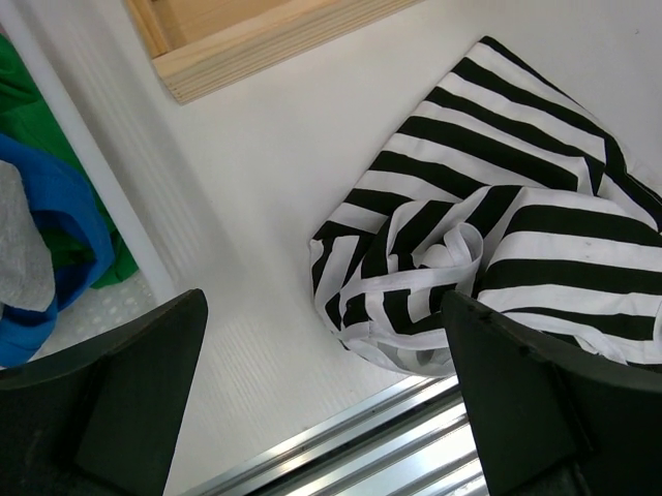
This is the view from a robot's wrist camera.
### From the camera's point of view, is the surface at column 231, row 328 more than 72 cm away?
No

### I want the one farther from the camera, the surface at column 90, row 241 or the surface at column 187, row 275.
It's the surface at column 187, row 275.

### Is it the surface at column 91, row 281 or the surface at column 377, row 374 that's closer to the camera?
Pretty sure it's the surface at column 91, row 281.

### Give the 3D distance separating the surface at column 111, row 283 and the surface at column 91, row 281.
Roughly 3.8 cm.

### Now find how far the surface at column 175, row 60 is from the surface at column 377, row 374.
Roughly 30.1 cm.

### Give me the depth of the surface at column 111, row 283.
32.2 cm or so.

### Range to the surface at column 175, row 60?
The surface at column 175, row 60 sits about 30.9 cm away.

